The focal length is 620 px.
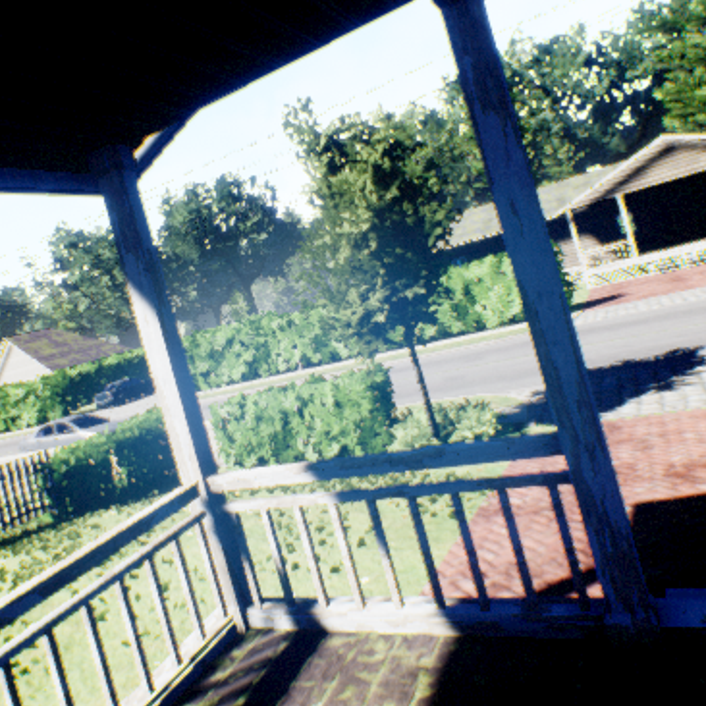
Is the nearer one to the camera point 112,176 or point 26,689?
point 112,176

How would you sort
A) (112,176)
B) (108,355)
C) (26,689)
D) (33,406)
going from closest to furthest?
(112,176), (26,689), (33,406), (108,355)

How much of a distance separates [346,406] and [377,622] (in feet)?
29.4

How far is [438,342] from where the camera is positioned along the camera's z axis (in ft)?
94.9

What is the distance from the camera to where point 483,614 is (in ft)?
12.2

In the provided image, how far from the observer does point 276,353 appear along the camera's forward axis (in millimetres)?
33560

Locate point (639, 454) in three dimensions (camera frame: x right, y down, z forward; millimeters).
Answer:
(3946, 1382, 9460)

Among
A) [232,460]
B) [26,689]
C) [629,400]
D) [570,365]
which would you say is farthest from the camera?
[232,460]

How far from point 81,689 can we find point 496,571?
156 inches

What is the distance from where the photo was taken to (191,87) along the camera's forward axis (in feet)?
11.4

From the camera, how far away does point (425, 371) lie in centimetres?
2257

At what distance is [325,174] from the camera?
11524 millimetres

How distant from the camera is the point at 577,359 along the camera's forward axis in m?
3.21

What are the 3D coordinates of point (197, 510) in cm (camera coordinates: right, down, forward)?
(-111, 110, 432)

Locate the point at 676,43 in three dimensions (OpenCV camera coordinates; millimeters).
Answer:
(36245, -35540, 73705)

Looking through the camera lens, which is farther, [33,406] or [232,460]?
[33,406]

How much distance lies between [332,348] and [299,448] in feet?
60.5

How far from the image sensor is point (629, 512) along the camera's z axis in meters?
7.28

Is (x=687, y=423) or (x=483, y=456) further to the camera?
(x=687, y=423)

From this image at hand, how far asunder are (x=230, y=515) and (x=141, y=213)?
2222 mm

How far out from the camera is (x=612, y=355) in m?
17.3

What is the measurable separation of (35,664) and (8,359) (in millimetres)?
58348

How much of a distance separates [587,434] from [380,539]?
138 cm
